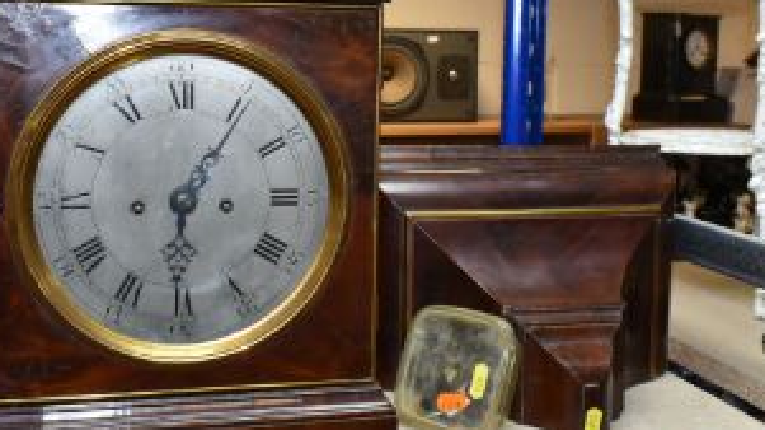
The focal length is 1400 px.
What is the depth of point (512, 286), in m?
1.108
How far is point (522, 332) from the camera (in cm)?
108.4
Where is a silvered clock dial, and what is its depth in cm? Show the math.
Position in the image: (179, 197)
Opposite edges: (67, 319), (293, 75)
Size in the image = √((293 − 67)² + (319 − 75)²) = 333 px
Physical size ≈ 23.4 cm
Distance = focal length × physical size / size in the image = 1400 × 23.4 / 333 = 98.4 cm
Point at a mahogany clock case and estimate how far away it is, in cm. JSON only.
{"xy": [87, 6], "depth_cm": 96.0}
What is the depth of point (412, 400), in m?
1.093
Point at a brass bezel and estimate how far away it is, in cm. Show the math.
Position in the image: (105, 69)
Opposite edges: (13, 242), (339, 131)
Size in the image = √((339 − 13)² + (242 − 131)²) = 344 px
Physical size ≈ 23.9 cm
Distance = focal length × physical size / size in the image = 1400 × 23.9 / 344 = 97.3 cm
